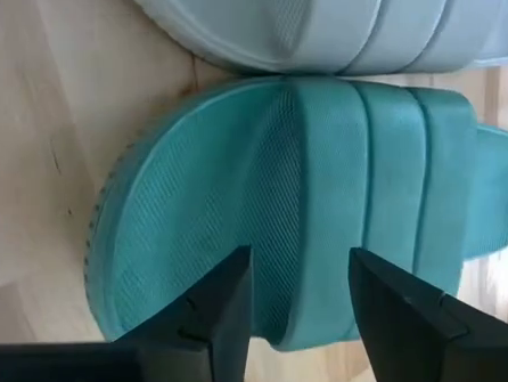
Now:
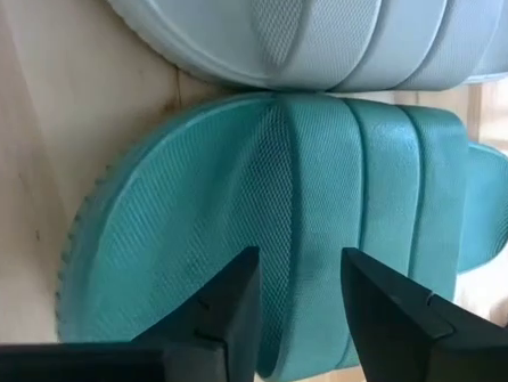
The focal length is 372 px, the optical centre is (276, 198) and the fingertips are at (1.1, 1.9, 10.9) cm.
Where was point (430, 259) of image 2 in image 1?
[437, 241]
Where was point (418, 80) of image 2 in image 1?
[424, 62]
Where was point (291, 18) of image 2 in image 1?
[298, 4]
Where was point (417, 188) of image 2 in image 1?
[423, 169]
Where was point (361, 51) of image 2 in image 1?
[366, 35]
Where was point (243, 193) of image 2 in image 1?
[254, 171]
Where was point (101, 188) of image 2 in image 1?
[123, 165]
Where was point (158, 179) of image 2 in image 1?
[175, 158]
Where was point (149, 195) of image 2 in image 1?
[167, 172]
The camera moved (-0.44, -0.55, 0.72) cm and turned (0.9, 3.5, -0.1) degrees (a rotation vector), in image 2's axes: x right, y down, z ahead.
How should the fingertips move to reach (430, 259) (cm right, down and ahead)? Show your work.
In image 1: (437, 241)
Lens distortion: small
Corrected for the turn = (437, 241) rotated by (-0.9, -3.5, 0.1) degrees = (411, 246)
Parallax in x = 411 - 430 = -19 px
Pixels from centre = 411 - 276 = 135 px
Depth = (focal length · move right - pixels from centre · move ahead) / parallax = (372 · (-0.44) - 135 · 0.72) / (-19) = (-163.68 - 97.2) / (-19) = -260.88 / (-19) = 13.7 cm
Right of the camera = (x - centre x) · depth / focal length = (430 - 276) · 13.7 / 372 = 5.7 cm
Down from the camera = (y - centre y) · depth / focal length = (259 - 198) · 13.7 / 372 = 2.2 cm
From the fingertips = (right, down, depth) - fingertips = (5.7, 2.2, 13.7) - (1.1, 1.9, 10.9) = (4.6, 0.3, 2.8) cm
Is that point where the fingertips would close? no
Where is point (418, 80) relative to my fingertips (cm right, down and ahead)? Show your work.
In image 1: (424, 62)
Lens distortion: small
Corrected for the turn = (424, 62) rotated by (-0.9, -3.5, 0.1) degrees = (398, 72)
Parallax in x = 398 - 418 = -20 px
Pixels from centre = 398 - 276 = 122 px
Depth = (focal length · move right - pixels from centre · move ahead) / parallax = (372 · (-0.44) - 122 · 0.72) / (-20) = (-163.68 - 87.84) / (-20) = -251.52 / (-20) = 12.6 cm
Right of the camera = (x - centre x) · depth / focal length = (418 - 276) · 12.6 / 372 = 4.8 cm
Down from the camera = (y - centre y) · depth / focal length = (80 - 198) · 12.6 / 372 = -4.0 cm
From the fingertips = (right, down, depth) - fingertips = (4.8, -4.0, 12.6) - (1.1, 1.9, 10.9) = (3.7, -5.9, 1.7) cm
Is that point where the fingertips would close? no
